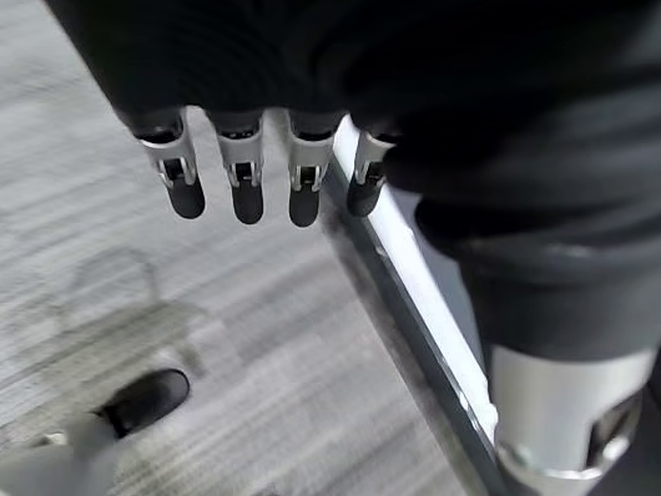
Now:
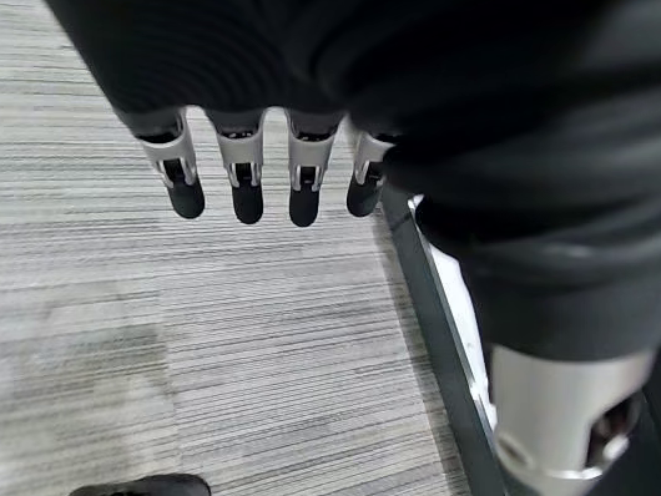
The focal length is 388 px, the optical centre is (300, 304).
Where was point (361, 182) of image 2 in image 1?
on the gripper
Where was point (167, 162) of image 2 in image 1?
on the gripper
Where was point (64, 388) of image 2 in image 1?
out of view
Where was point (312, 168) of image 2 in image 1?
on the gripper
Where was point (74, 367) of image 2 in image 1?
out of view
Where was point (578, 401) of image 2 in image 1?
on the gripper
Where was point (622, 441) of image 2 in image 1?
on the gripper
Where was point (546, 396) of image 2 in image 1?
on the gripper
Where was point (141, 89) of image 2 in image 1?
on the gripper
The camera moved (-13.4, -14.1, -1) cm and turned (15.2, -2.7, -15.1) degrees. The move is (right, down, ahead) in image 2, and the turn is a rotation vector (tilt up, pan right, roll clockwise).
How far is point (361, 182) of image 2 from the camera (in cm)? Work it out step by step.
Match in image 1: it moves with the camera, so can't triangulate
Estimated depth ≈ 16.4 cm
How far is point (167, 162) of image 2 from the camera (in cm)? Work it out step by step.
Match in image 1: it moves with the camera, so can't triangulate
Estimated depth ≈ 14.3 cm
